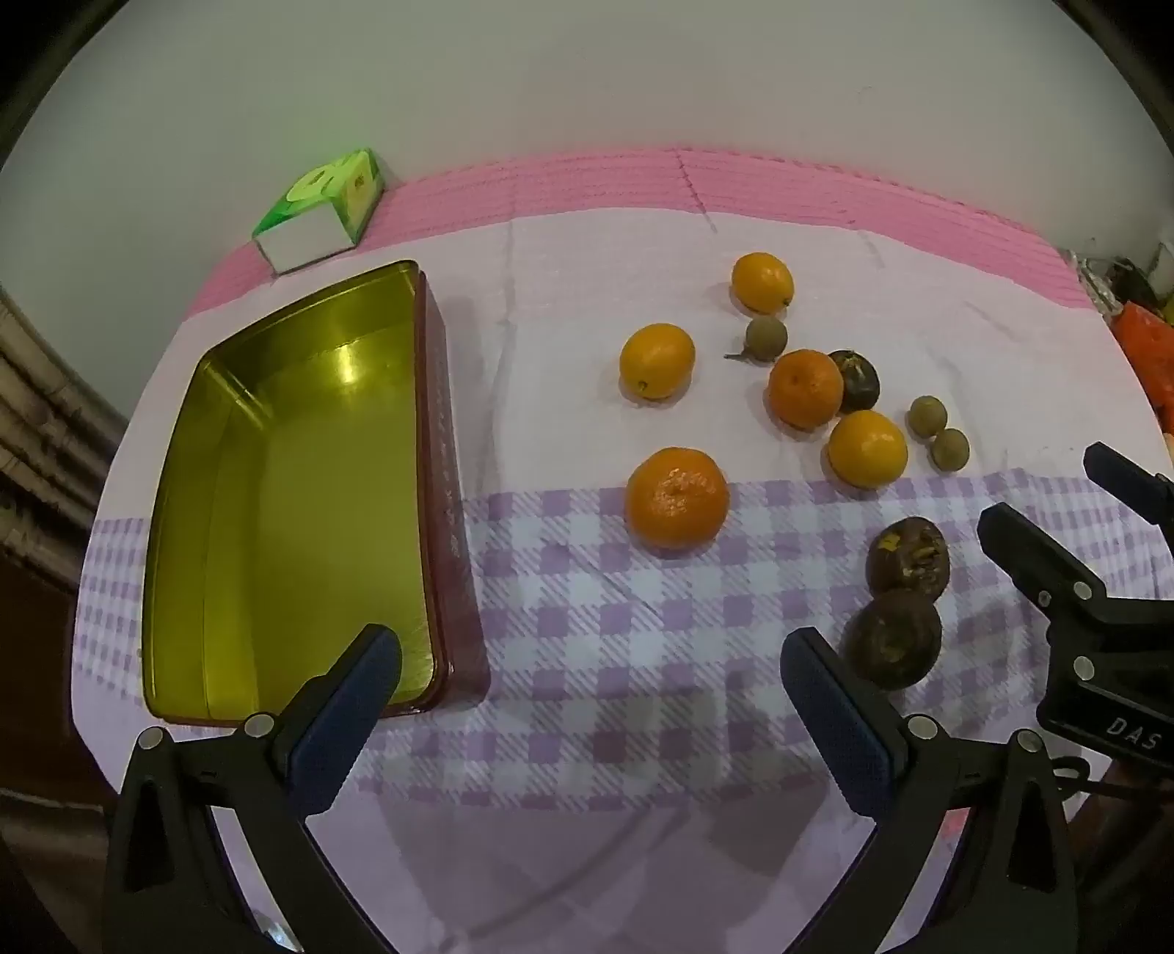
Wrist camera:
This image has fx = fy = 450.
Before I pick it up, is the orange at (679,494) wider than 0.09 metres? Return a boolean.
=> false
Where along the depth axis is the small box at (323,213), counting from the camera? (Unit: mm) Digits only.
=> 284
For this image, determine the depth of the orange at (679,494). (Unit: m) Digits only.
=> 0.167
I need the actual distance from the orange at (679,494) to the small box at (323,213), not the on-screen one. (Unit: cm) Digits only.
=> 37.9
